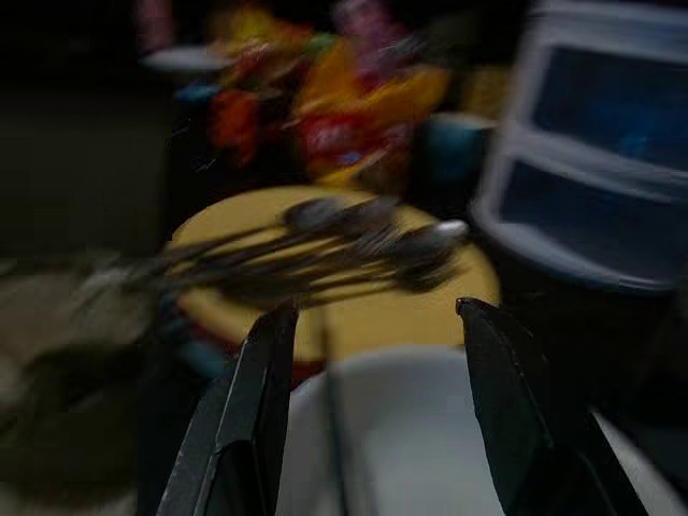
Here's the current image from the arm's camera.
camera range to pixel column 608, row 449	6.5cm
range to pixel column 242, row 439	6.5cm
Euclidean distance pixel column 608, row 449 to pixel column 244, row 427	5.6cm
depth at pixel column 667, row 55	31.7cm
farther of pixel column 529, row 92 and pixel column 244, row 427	pixel column 529, row 92
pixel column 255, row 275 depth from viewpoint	25.9cm
